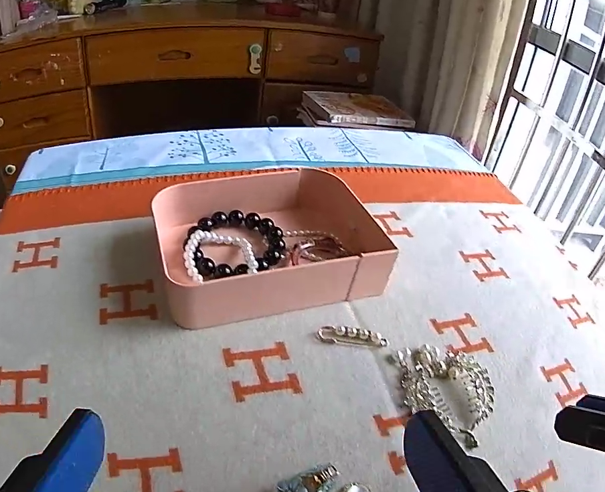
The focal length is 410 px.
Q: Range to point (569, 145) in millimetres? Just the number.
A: 794
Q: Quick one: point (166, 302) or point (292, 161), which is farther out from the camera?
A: point (292, 161)
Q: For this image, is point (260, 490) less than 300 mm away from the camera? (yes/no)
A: Yes
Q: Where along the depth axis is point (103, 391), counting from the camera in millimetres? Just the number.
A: 237
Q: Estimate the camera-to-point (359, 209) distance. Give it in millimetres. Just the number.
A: 360
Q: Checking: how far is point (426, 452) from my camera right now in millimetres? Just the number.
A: 93
